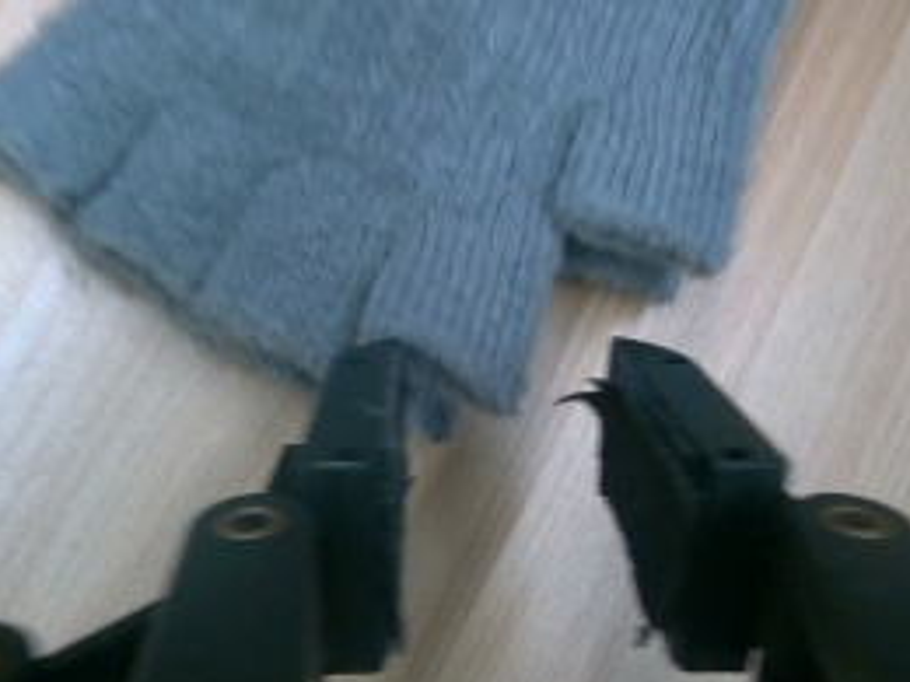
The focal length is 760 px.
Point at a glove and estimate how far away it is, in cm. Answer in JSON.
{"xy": [383, 159], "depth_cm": 12.9}
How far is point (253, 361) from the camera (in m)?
0.129
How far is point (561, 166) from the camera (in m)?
0.129
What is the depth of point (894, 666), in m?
0.056
